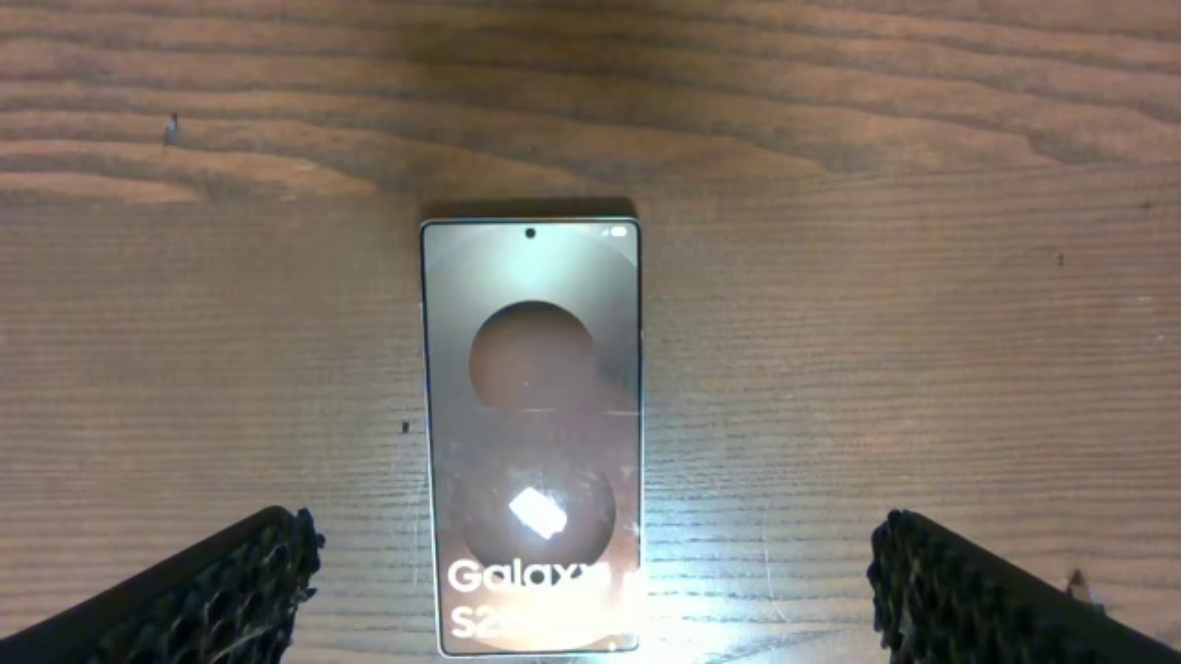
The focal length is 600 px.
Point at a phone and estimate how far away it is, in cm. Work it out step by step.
Position in the image: (530, 279)
Opposite edges: (428, 437), (640, 433)
Span in pixels = √((640 - 428)² + (437 - 433)²) = 212 px
Real span ≈ 7.6 cm
Distance from the camera = focal length · real span / span in pixels = 600 · 7.6 / 212 = 21.5 cm
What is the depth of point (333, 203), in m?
0.210
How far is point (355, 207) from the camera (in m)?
0.211
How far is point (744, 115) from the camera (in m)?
0.215
